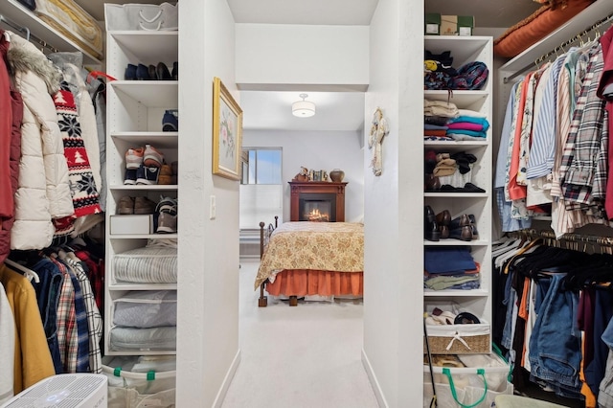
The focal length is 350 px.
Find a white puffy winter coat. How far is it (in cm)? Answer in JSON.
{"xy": [38, 149], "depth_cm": 147.2}
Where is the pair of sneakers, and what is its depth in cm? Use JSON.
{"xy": [135, 205], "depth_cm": 198.8}
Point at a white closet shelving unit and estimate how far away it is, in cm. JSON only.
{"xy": [136, 131], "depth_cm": 210.7}
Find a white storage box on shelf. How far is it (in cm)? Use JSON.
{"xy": [131, 224], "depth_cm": 192.1}
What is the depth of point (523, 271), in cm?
184.8
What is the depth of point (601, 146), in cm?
143.8
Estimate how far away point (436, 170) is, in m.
2.053
